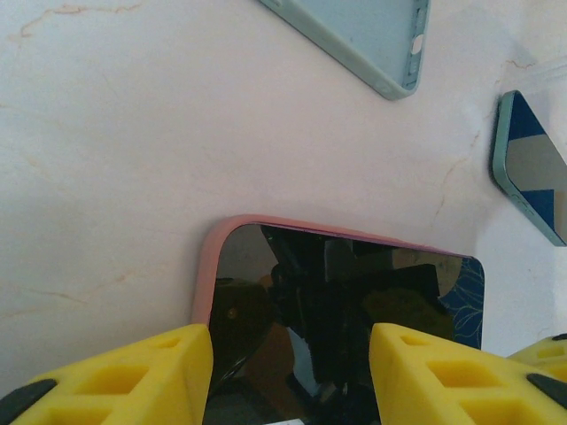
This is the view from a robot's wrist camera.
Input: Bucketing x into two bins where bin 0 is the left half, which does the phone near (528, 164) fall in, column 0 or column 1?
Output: column 1
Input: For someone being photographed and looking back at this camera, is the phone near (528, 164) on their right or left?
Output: left
